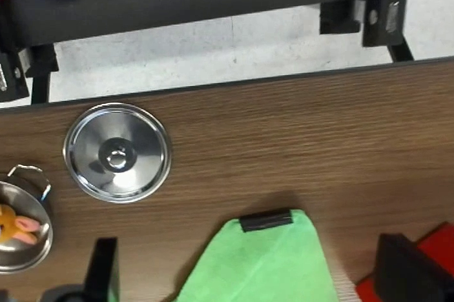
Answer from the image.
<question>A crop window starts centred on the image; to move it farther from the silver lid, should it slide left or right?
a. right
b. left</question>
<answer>a.</answer>
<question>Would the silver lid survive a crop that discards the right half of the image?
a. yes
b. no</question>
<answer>a.</answer>
